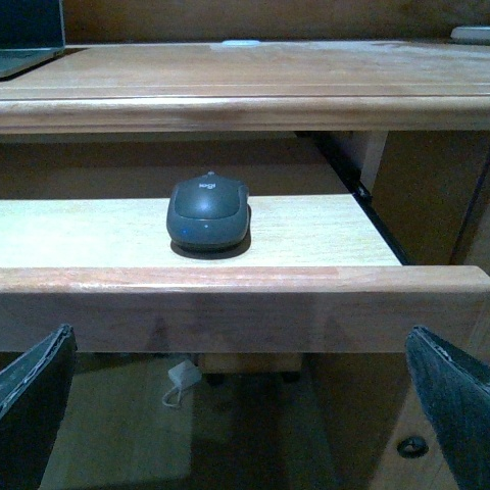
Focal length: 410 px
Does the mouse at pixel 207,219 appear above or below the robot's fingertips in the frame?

Above.

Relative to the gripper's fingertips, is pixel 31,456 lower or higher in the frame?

Lower.

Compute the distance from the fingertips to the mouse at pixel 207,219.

6.4 in.

